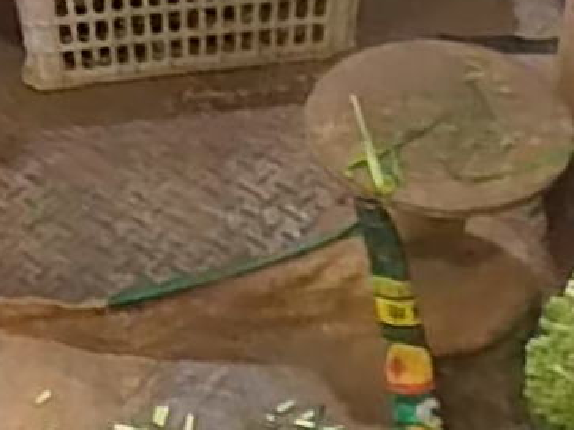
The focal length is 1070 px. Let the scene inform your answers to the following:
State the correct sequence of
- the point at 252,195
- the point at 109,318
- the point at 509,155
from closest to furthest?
1. the point at 509,155
2. the point at 109,318
3. the point at 252,195

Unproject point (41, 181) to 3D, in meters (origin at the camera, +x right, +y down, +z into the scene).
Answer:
(-0.291, -0.040, 1.248)

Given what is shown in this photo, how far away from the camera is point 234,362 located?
107.7cm

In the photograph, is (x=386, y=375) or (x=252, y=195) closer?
(x=386, y=375)

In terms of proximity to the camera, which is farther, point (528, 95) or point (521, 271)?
point (521, 271)

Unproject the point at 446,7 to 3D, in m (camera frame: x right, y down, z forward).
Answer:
(0.217, -0.285, 1.490)

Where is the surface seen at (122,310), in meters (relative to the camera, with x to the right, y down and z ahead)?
(-0.168, 0.098, 1.085)

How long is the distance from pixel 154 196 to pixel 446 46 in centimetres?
37.3

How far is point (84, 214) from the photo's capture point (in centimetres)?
121.6

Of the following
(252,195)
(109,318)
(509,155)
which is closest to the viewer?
(509,155)

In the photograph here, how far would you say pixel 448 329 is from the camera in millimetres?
1116

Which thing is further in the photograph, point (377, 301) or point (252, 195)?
point (252, 195)

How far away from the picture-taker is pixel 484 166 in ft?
3.205

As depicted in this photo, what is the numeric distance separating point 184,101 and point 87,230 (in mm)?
255

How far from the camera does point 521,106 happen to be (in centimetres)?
103.8

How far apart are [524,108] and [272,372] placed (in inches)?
13.77

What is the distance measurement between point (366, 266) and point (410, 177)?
123 mm

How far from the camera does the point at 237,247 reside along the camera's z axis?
119.2 centimetres

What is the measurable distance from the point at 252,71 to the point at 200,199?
0.248 m

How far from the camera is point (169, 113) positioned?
135.3 centimetres

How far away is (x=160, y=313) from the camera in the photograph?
108.4 cm

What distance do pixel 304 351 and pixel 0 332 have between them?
1.028 ft

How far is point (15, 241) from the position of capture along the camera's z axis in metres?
1.181
